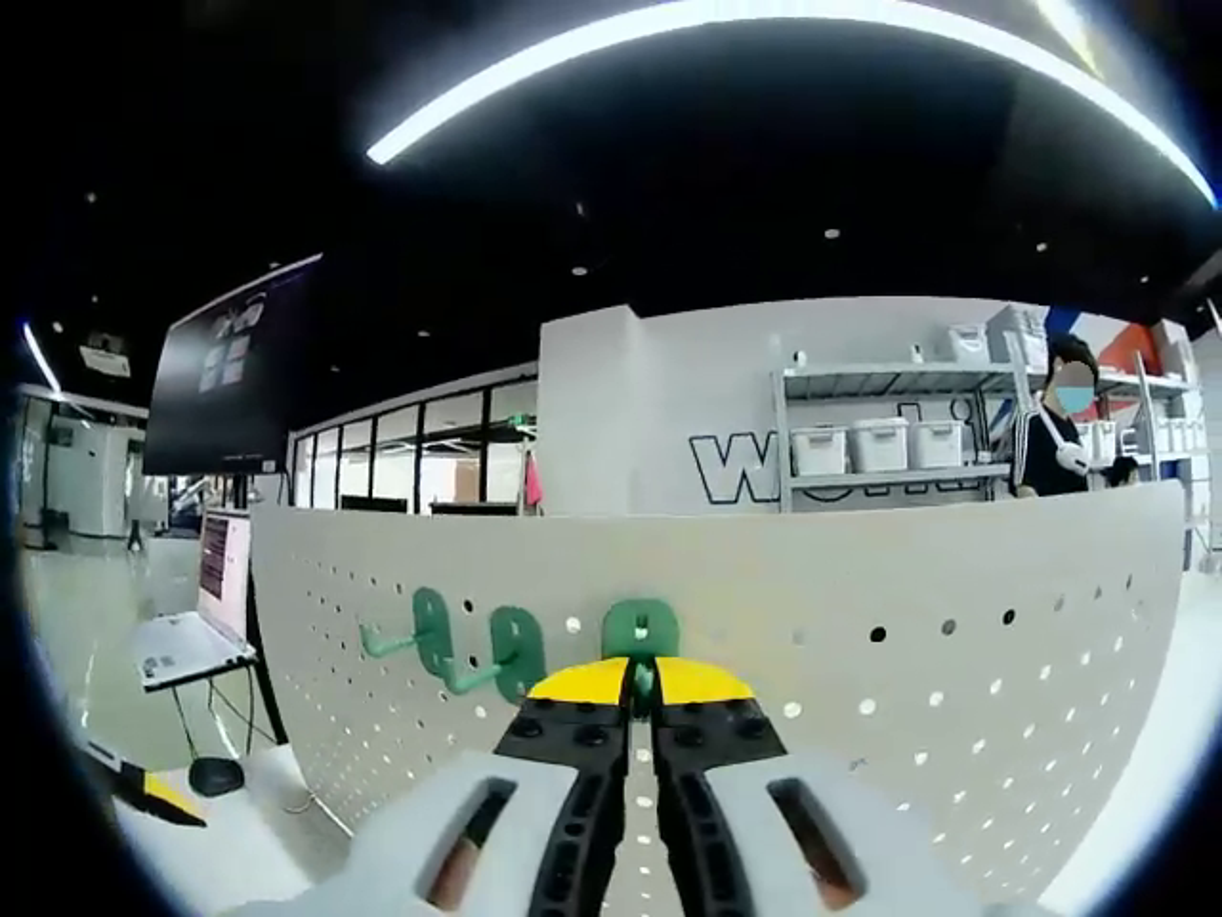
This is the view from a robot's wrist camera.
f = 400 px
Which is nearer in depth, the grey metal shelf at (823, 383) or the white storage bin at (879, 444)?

The white storage bin

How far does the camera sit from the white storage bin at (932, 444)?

1640 millimeters

